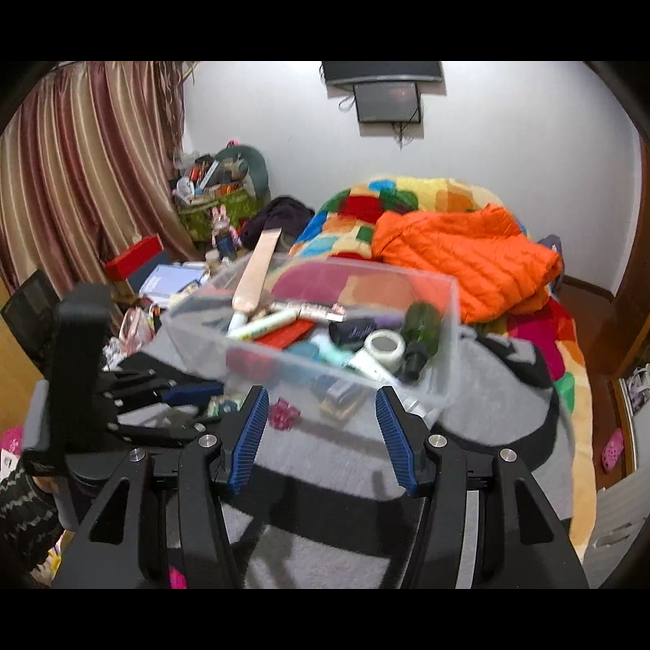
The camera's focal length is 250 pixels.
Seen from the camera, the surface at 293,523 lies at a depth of 5.2 inches.
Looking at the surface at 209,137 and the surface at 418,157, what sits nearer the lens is the surface at 418,157.
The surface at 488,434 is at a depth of 6.5 inches.
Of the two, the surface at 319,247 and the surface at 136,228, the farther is the surface at 136,228.
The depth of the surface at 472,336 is 9.6 inches.
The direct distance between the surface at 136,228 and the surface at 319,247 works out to 60.3 inches.
